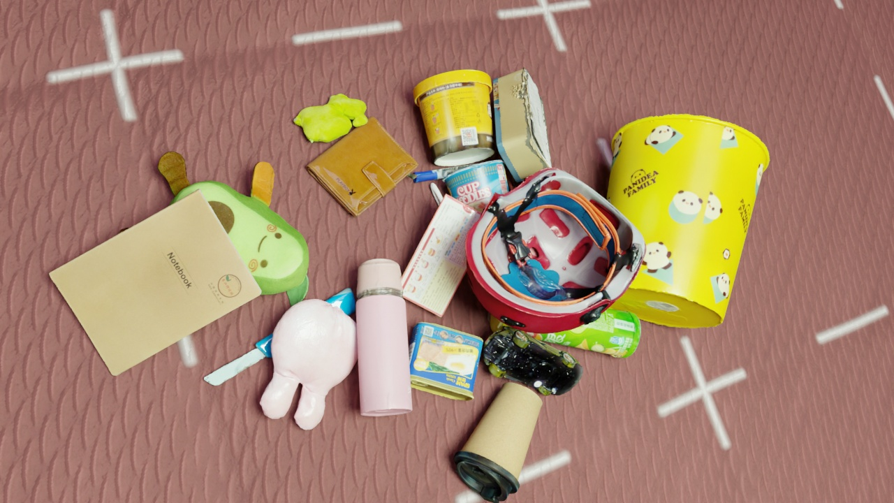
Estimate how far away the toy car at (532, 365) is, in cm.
90.3
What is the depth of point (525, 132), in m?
0.932
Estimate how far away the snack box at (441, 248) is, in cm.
89.6
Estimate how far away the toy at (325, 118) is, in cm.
93.8
